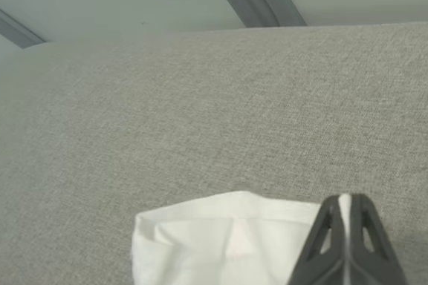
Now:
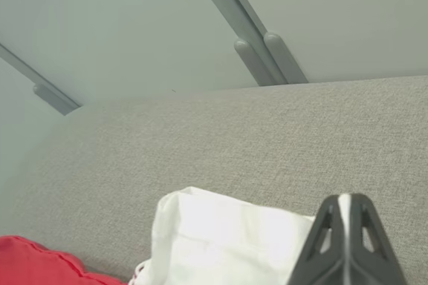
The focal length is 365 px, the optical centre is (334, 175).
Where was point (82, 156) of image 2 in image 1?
out of view
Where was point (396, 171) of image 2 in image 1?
[425, 208]
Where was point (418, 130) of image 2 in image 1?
out of view
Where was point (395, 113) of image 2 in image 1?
[423, 89]
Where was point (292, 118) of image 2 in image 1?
[259, 87]
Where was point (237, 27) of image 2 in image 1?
out of view
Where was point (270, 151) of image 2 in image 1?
[223, 143]
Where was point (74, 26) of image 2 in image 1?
out of view
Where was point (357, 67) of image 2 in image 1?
out of view
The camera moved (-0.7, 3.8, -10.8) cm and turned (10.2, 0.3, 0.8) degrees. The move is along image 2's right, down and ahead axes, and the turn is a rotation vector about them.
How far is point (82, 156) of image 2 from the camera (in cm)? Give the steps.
Match in image 1: out of view, so can't triangulate
Depth by eye: about 42.4 cm
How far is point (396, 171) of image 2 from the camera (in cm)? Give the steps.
Match in image 1: (425, 208)
Lens distortion: small
Without the rotation = (425, 208) rotated by (-10.2, -0.3, -0.8) degrees = (427, 274)
Shift in y = 274 - 171 = 103 px
Pixels from centre = 274 - 175 = 99 px
Depth = (focal length * move down - pixels from centre * move ahead) / shift = (365 * 3.8 - 99 * (-10.8)) / 103 = (1387 - (-1069.2)) / 103 = 2456.2 / 103 = 23.8 cm
